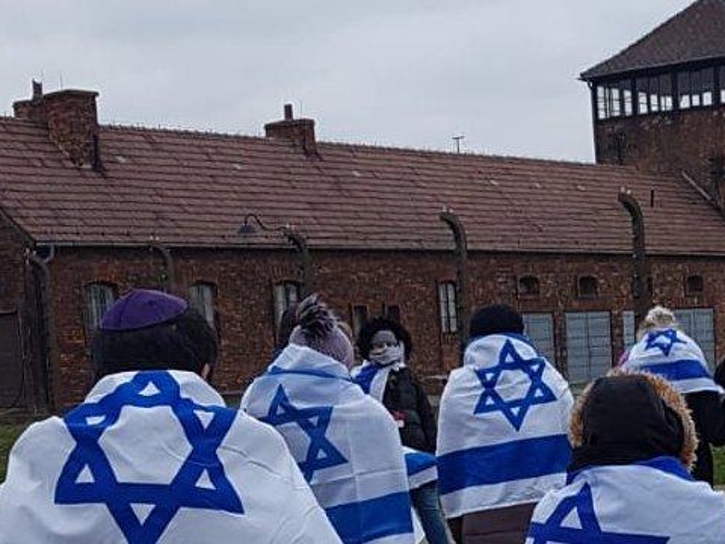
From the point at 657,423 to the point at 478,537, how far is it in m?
4.28

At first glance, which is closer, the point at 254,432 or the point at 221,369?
the point at 254,432

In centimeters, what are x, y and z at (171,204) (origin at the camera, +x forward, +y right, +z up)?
(3303, -404, 142)

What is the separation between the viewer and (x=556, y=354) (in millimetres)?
38749

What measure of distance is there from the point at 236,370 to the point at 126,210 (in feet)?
13.2

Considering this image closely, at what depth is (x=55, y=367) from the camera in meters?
29.1

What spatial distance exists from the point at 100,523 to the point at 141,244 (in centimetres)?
2730

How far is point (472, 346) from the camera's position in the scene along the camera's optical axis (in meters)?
8.47

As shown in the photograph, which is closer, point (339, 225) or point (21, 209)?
point (21, 209)

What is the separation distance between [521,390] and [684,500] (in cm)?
396

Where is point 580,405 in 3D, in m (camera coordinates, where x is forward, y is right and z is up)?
(4.37, 0.61, -0.38)

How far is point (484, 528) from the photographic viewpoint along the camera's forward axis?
837 centimetres

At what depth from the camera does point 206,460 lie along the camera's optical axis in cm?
362

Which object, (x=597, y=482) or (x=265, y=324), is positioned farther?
(x=265, y=324)

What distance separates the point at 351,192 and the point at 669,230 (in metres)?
11.5

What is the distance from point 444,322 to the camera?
1448 inches

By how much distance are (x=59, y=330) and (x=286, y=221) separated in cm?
696

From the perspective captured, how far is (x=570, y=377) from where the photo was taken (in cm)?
3905

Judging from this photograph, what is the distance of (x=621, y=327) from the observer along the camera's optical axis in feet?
135

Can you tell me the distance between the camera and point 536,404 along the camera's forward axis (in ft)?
27.4

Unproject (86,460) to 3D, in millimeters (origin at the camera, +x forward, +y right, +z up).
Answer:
(3675, -648, -442)

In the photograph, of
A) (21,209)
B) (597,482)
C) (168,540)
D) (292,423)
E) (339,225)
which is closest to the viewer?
(168,540)

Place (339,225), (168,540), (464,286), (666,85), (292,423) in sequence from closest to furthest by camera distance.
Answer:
(168,540), (292,423), (464,286), (339,225), (666,85)
